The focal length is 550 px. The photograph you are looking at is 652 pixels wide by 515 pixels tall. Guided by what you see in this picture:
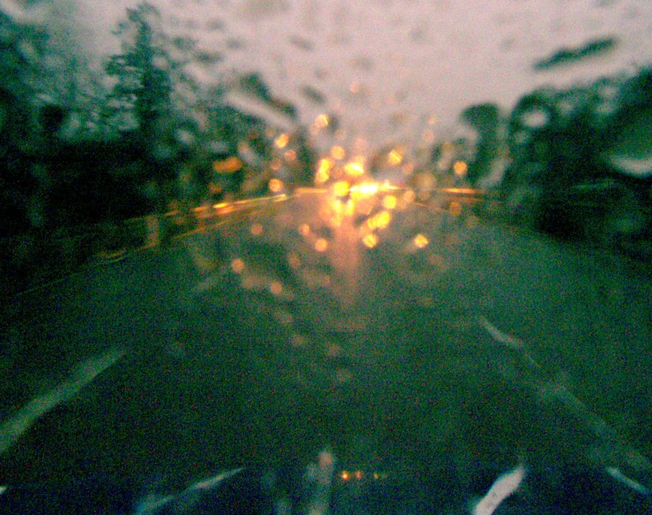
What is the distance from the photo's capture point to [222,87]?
64.2 metres

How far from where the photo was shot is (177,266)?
12.8 m

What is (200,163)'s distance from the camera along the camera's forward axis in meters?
50.3

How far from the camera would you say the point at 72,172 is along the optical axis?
25398mm

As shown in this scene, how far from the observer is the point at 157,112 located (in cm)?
6750

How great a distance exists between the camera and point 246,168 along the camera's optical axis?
68.5m

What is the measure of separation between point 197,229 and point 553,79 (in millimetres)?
59030

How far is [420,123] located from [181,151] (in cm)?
5784

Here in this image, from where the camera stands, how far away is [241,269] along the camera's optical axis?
37.7 ft

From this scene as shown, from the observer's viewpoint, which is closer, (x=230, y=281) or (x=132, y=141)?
(x=230, y=281)

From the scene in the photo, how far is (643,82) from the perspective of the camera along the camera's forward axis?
192ft

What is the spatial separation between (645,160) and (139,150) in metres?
52.3

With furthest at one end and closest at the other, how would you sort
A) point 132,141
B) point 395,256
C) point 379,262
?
point 132,141
point 395,256
point 379,262

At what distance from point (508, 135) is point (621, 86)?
17756 mm

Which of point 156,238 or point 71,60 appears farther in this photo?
point 71,60

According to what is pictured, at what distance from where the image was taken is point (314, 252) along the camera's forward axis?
45.4 feet

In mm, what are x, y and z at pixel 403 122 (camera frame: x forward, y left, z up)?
(3647, -513, 908)

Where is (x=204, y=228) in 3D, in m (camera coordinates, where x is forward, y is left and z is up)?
(23.54, 5.23, 1.25)

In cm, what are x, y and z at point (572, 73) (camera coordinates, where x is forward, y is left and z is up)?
(6576, -3020, 2258)

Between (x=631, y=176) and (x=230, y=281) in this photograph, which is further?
(x=631, y=176)

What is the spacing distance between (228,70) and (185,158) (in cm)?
1747

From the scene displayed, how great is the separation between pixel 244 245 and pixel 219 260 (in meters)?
3.23

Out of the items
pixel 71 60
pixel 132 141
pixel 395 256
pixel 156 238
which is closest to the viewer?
pixel 395 256
